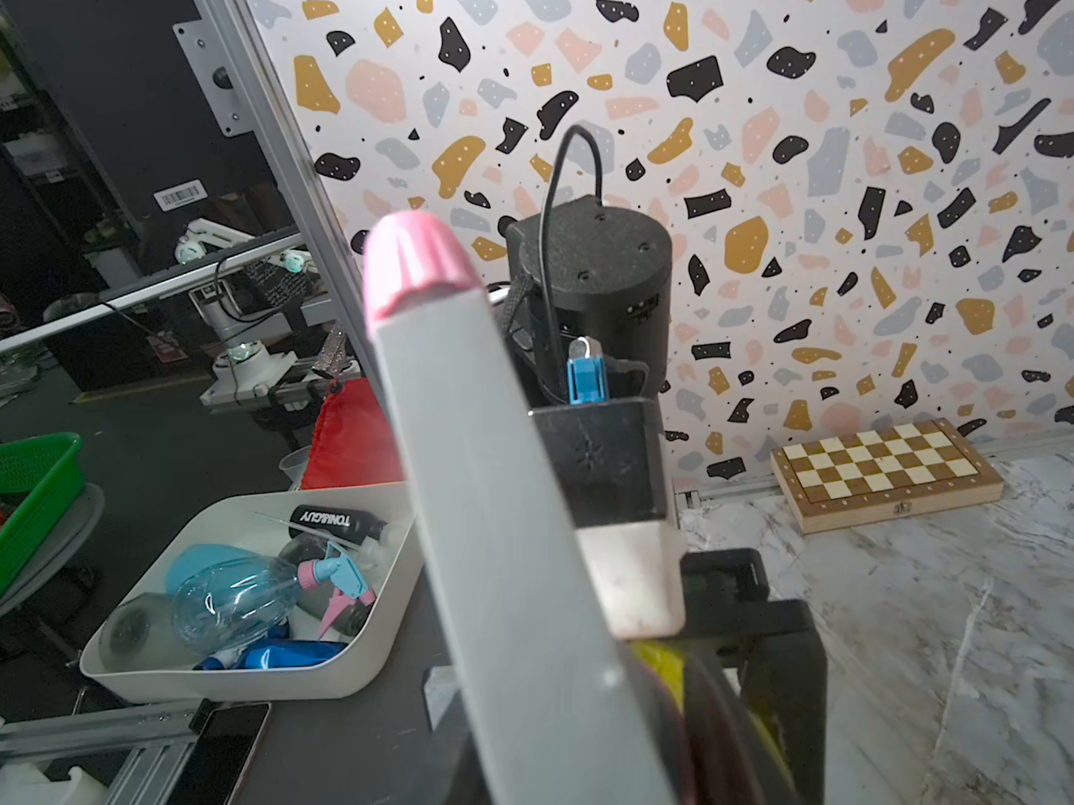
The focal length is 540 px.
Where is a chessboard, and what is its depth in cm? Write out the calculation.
Position in the image: (899, 470)
Endpoints: (785, 492), (981, 456)
Size in pixels = sqrt((981 - 785)^2 + (492 - 456)^2) = 199 px
Actual size: about 24.6 cm
Depth = focal length * actual size / size in pixels = 540 * 24.6 / 199 = 66.8 cm
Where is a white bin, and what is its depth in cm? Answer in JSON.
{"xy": [229, 524], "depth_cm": 77.2}
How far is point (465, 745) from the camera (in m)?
0.070
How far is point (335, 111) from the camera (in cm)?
56.7
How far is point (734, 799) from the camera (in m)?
0.067
